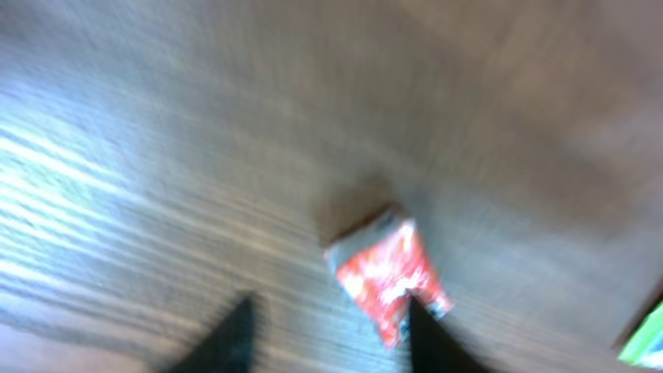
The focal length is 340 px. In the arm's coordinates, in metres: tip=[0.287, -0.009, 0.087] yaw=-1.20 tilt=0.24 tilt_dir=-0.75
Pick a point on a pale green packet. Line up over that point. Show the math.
Pale green packet: at (640, 353)
Where the gripper would land: (291, 185)
Gap right in the image ≈ 0.318 m
Gap up in the image ≈ -0.187 m
Image right, in the arm's axes = (cos(yaw), sin(yaw)) = (cos(-1.20), sin(-1.20)) = (0.362, -0.932)
Image up, in the arm's axes = (-sin(yaw), cos(yaw)) = (0.932, 0.362)
Move = gap right × image right + gap up × image up = 0.318 × (0.362, -0.932) + (-0.187) × (0.932, 0.362) = (-0.059, -0.364) m
Goal = tip + move = (0.287, -0.009) + (-0.059, -0.364) = (0.228, -0.373) m
Distance to move = √((-0.059)² + (-0.364)²) = 0.369 m
Lined up before moving (within 0.02 m)? 0.369 ≥ 0.02, so no
